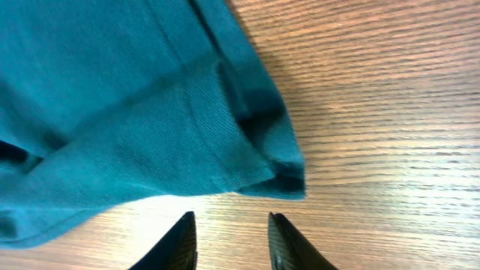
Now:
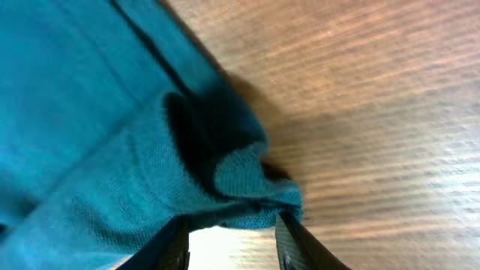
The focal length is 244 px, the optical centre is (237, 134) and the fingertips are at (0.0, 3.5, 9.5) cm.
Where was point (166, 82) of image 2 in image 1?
[208, 45]
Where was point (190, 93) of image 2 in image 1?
[227, 59]
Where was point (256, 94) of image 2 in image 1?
[276, 64]
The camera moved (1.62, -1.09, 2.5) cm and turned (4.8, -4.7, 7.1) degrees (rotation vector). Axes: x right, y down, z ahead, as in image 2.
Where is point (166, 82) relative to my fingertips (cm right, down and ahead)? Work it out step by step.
Same point in image 1: (208, 45)
Lens distortion: small
Corrected for the turn = (208, 45) rotated by (-4.8, 4.7, -7.1) degrees = (219, 71)
Shift in x = 219 - 166 = 53 px
Pixels from centre = 219 - 237 = -18 px
Depth = (focal length * move right - pixels from centre * move ahead) / shift = (244 * 1.62 - (-18) * 2.5) / 53 = (395.28 - (-45)) / 53 = 440.28 / 53 = 8.3 cm
Right of the camera = (x - centre x) * depth / focal length = (166 - 237) * 8.3 / 244 = -2.4 cm
Down from the camera = (y - centre y) * depth / focal length = (82 - 134) * 8.3 / 244 = -1.8 cm
Offset = (right, down, depth) - fingertips = (-2.4, -1.8, 8.3) - (0.0, 3.5, 9.5) = (-2.4, -5.3, -1.2) cm
If I closed now, would that point be between the fingertips? no
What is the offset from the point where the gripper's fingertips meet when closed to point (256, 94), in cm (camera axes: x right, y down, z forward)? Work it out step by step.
Same point in image 1: (276, 64)
Lens distortion: small
Corrected for the turn = (276, 64) rotated by (-4.8, 4.7, -7.1) degrees = (288, 79)
Shift in x = 288 - 256 = 32 px
Pixels from centre = 288 - 237 = 51 px
Depth = (focal length * move right - pixels from centre * move ahead) / shift = (244 * 1.62 - 51 * 2.5) / 32 = (395.28 - 127.5) / 32 = 267.78 / 32 = 8.4 cm
Right of the camera = (x - centre x) * depth / focal length = (256 - 237) * 8.4 / 244 = 0.7 cm
Down from the camera = (y - centre y) * depth / focal length = (94 - 134) * 8.4 / 244 = -1.4 cm
Offset = (right, down, depth) - fingertips = (0.7, -1.4, 8.4) - (0.0, 3.5, 9.5) = (0.7, -4.9, -1.1) cm
If I closed now, would that point be between the fingertips? no
